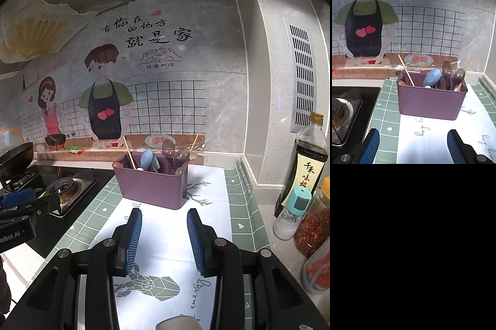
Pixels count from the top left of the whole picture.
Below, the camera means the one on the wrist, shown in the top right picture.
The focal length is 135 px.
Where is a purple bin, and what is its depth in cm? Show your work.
Position in the image: (430, 103)
Endpoints: (397, 90), (463, 99)
Size in the image = √((463 - 397)² + (99 - 90)²) = 67 px
True size ≈ 17.8 cm
Depth = focal length × true size / size in the image = 135 × 17.8 / 67 = 35.9 cm
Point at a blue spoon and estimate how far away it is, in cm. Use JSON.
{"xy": [431, 77], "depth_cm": 35.2}
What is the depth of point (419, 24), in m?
0.468
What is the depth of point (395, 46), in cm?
51.8
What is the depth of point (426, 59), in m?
0.550
